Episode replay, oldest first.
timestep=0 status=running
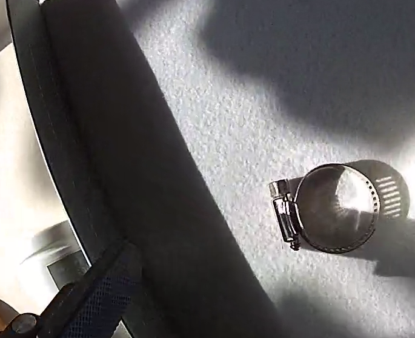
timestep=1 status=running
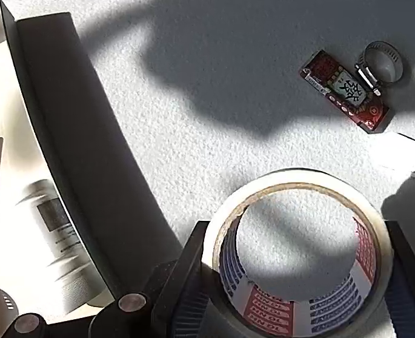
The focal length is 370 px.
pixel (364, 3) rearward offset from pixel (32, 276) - 4.6 centimeters
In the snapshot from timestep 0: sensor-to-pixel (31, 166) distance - 17.6 centimeters
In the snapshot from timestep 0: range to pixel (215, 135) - 15.7 centimeters
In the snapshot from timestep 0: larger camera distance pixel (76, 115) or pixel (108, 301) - pixel (76, 115)
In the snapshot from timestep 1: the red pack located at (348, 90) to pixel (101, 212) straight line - 17.9 centimeters
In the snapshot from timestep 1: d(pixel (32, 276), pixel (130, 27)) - 17.4 centimeters
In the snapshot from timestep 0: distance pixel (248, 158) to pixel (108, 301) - 8.4 centimeters
